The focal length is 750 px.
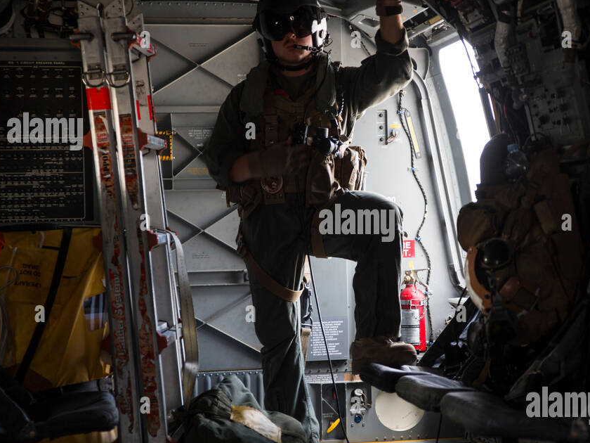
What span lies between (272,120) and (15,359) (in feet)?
6.24

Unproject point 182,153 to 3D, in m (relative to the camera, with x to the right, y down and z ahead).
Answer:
(-0.91, -0.55, 6.26)

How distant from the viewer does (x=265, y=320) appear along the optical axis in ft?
14.6

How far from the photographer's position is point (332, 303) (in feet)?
20.4

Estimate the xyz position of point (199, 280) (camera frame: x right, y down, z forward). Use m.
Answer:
(-0.78, 0.49, 6.25)

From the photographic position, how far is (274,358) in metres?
4.44

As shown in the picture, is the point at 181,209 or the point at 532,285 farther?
the point at 181,209

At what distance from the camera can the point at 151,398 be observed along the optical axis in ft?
12.0

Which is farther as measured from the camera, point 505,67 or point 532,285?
point 505,67

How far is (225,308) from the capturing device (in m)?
6.25

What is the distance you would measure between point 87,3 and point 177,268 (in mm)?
1431

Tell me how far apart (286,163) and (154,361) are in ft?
4.25

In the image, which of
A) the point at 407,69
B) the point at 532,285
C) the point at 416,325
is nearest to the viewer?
the point at 532,285

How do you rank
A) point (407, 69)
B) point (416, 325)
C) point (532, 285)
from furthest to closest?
point (416, 325), point (407, 69), point (532, 285)

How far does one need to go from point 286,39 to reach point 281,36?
1.6 inches

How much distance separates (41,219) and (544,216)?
272 centimetres

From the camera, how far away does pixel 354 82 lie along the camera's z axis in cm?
445

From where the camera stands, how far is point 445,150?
21.1ft

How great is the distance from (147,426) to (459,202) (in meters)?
3.68

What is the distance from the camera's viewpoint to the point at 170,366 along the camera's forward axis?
12.8ft

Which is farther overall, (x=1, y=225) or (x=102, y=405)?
(x=1, y=225)

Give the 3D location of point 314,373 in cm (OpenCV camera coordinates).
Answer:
(16, 124, 612)

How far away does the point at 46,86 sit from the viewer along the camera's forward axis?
169 inches
